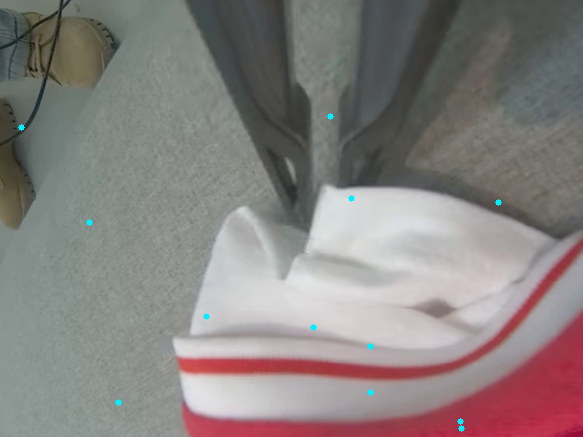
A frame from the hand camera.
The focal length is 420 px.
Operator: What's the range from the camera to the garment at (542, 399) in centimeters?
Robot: The camera is 6.5 cm from the garment at (542, 399).
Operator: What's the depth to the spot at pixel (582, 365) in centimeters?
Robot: About 6.3 cm from the camera.
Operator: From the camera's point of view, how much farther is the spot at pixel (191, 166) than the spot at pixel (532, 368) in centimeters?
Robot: 9.2 cm, approximately.
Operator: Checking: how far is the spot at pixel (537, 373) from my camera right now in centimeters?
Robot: Somewhere near 6.7 cm.
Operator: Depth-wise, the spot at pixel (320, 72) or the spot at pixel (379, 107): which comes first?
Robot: The spot at pixel (379, 107) is closest.
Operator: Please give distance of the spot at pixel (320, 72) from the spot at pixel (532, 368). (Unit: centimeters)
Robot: About 9.0 cm.
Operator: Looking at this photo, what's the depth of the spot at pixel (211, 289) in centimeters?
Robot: The depth is 10.8 cm.
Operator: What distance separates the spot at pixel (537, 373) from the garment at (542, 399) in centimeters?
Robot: 0.4 cm
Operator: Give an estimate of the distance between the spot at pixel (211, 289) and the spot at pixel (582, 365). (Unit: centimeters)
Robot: Somewhere around 8.1 cm.
